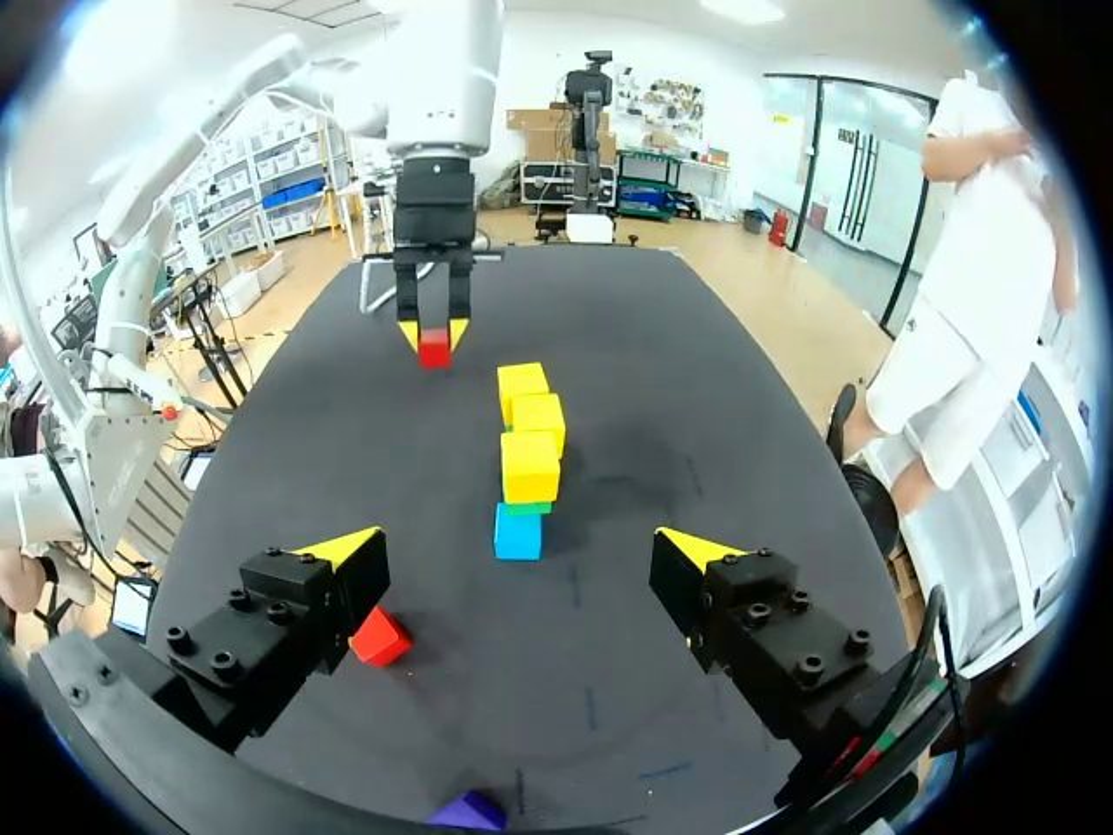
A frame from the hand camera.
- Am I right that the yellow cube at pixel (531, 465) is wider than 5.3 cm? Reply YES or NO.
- NO
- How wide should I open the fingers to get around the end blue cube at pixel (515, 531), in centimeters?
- 3.0 cm
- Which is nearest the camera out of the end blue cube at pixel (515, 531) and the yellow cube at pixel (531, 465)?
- the yellow cube
